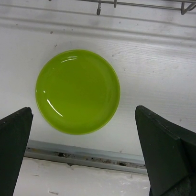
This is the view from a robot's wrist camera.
Tell me which way, left or right, the TCP should go for the small lime green plate @ 78,92.
Left
the depth at the small lime green plate @ 78,92, in metres?
0.343 meters
